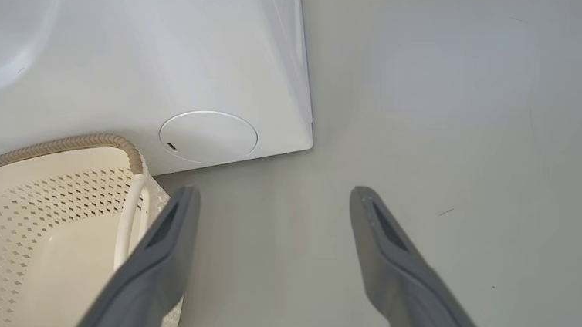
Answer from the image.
**Question:** Figure out whether the surface at x=32, y=6 or the surface at x=257, y=91 is nearer the camera. Use a full sentence.
**Answer:** Of the two, the surface at x=257, y=91 and the surface at x=32, y=6, the one nearest the camera is the surface at x=32, y=6.

**Question:** Need the farther of the surface at x=573, y=75 and the surface at x=88, y=72 from the camera. Use a full sentence.
**Answer:** For the surface at x=573, y=75 versus the surface at x=88, y=72, the deeper object is the surface at x=573, y=75.

**Question:** Report the depth value at the surface at x=235, y=209. Use a full sentence.
**Answer:** The distance from the camera to the surface at x=235, y=209 is 445 millimetres.

**Question:** What's the length of the vector from the surface at x=257, y=91 to the surface at x=147, y=153? Use a full sentence.
**Answer:** The surface at x=257, y=91 and the surface at x=147, y=153 are 167 millimetres apart.

**Question:** How much distance separates the camera from the surface at x=554, y=56? Use a full sentence.
**Answer:** The surface at x=554, y=56 appears at a camera distance of 429 millimetres.

**Question:** Based on this photo, what's the distance between the surface at x=88, y=72 and the surface at x=554, y=56? Use a full sentence.
**Answer:** The actual distance between the surface at x=88, y=72 and the surface at x=554, y=56 is close to 486 millimetres.

**Question:** Given 750 millimetres, is the surface at x=147, y=153 nearer the camera than that?
**Answer:** Yes

